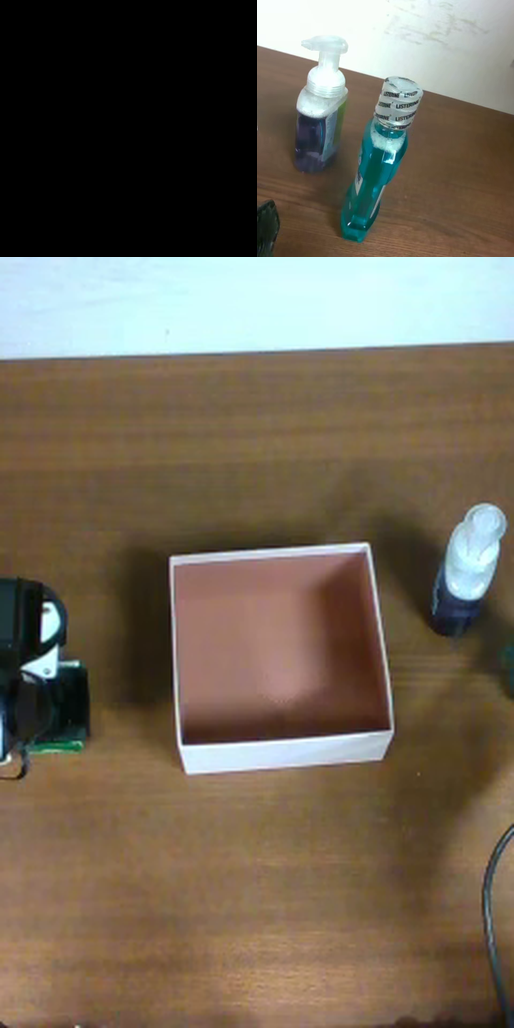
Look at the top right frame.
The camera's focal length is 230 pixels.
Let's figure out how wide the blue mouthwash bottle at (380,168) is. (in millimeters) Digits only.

36

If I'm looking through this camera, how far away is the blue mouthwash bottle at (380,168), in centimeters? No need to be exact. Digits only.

19

